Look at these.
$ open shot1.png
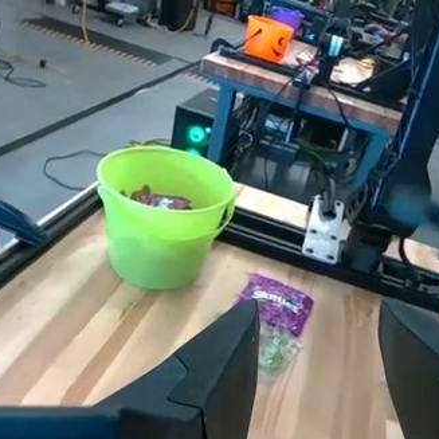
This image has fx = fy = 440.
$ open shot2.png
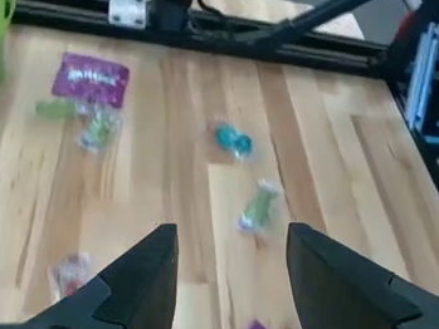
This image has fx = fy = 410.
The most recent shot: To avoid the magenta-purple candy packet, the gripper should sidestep right.
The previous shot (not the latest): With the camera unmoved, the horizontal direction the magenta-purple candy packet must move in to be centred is left.
